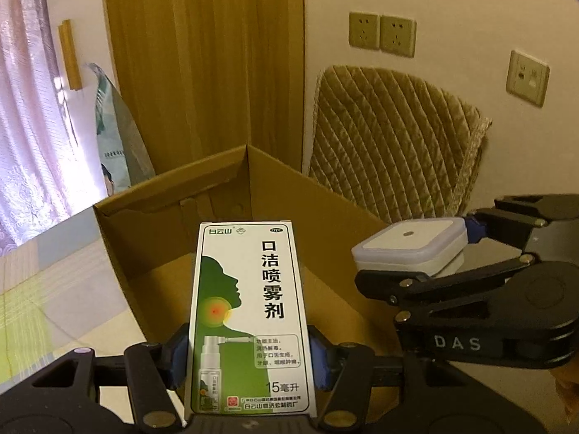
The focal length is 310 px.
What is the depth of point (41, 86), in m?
0.875
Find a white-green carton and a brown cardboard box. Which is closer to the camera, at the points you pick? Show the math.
White-green carton: pixel (249, 356), depth ≈ 12.5 cm
Brown cardboard box: pixel (148, 223), depth ≈ 36.0 cm
Comparison: 12.5 < 36.0
Answer: white-green carton
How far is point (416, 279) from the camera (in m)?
0.139
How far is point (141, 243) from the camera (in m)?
0.370
